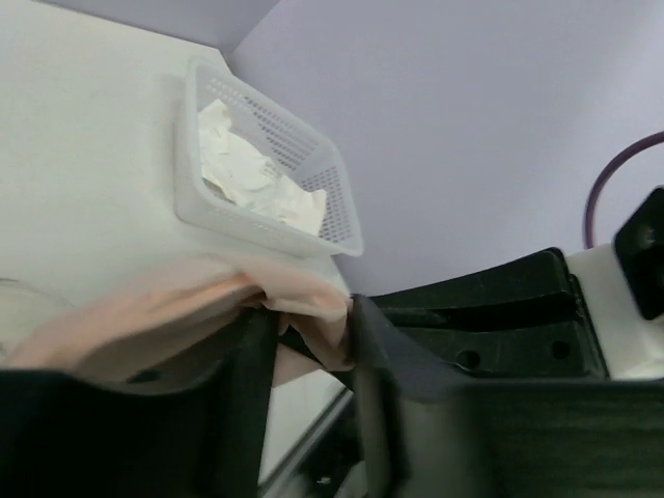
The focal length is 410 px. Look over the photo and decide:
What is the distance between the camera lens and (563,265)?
0.171 metres

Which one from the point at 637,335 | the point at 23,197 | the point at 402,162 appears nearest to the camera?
the point at 637,335

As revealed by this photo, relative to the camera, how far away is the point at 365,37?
74.4 cm

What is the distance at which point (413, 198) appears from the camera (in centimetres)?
77.8

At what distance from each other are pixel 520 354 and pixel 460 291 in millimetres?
35

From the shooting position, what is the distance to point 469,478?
1.58 inches

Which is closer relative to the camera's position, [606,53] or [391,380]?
[391,380]

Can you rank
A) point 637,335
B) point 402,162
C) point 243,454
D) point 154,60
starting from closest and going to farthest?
point 243,454 < point 637,335 < point 154,60 < point 402,162

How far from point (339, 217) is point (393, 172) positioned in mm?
137

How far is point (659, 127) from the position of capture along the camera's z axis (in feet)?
1.882

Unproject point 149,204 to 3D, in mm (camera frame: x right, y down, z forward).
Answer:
(-244, -63, 546)

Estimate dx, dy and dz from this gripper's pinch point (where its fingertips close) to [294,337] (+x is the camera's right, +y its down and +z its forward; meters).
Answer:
(-0.009, 0.017, 0.015)

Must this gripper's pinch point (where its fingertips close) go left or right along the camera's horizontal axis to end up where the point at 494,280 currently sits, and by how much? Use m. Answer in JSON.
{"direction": "right", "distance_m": 0.077}

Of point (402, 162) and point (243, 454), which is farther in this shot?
point (402, 162)

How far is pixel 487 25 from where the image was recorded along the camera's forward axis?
2.127ft

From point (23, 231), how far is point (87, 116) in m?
0.195

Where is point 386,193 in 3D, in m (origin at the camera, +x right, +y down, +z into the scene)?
(0.110, -0.115, 0.801)

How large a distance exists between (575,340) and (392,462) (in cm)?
11.9

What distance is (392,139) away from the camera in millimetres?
768

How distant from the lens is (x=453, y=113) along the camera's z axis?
2.317 ft

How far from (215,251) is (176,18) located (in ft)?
1.421

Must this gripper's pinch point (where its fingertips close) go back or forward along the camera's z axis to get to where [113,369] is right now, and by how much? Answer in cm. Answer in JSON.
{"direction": "back", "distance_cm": 2.6}

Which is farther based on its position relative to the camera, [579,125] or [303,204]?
[303,204]

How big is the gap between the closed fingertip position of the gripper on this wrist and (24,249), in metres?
0.397

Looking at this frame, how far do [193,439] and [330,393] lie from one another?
63.3 centimetres

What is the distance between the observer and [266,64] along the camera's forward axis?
33.57 inches

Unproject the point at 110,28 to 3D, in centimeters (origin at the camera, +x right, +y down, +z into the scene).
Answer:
(-34.2, -34.7, 62.5)
